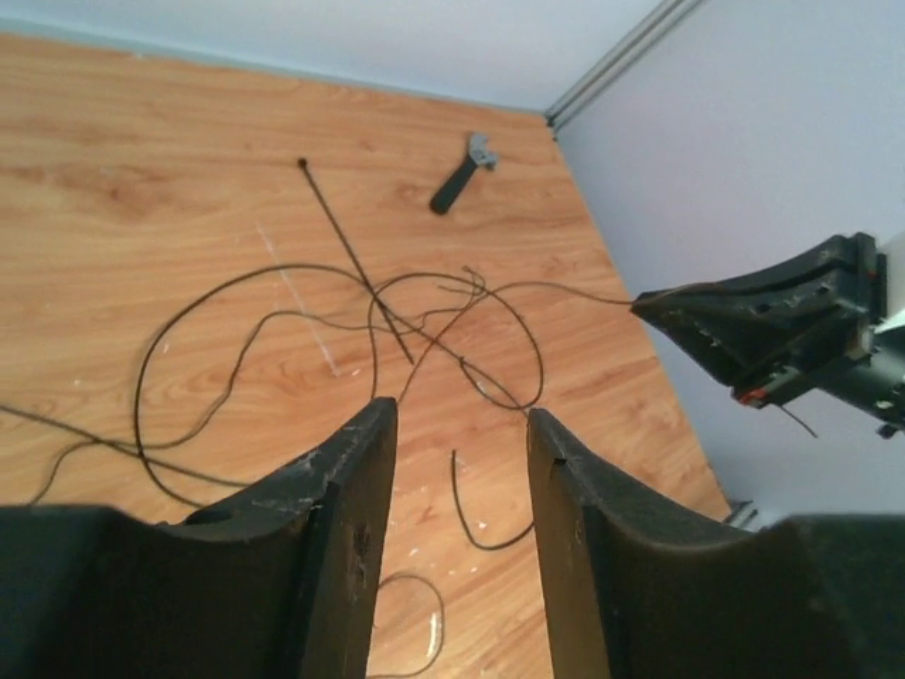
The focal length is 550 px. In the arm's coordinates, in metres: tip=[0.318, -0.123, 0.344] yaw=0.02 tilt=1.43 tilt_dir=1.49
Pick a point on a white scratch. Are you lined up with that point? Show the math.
White scratch: pixel (269, 244)
Spot straight below the gripper: (206, 560)
Gap right in the image ≈ -0.010 m, ignoring height (the point only appears right of the landing spot because of the viewpoint)
Gap up in the image ≈ 0.282 m
Image right, in the arm's axes = (cos(yaw), sin(yaw)) = (cos(0.02), sin(0.02)) = (1.000, 0.020)
Image up, in the arm's axes = (-sin(yaw), cos(yaw)) = (-0.020, 1.000)
Move = gap right * image right + gap up * image up = -0.010 * (1.000, 0.020) + 0.282 * (-0.020, 1.000) = (-0.016, 0.282) m
Goal = tip + move = (0.318, -0.123) + (-0.016, 0.282) = (0.302, 0.159) m
Length of the move = sqrt((-0.016)^2 + 0.282^2) = 0.282 m
Lined up (within 0.02 m)? 0.282 >= 0.02, so no
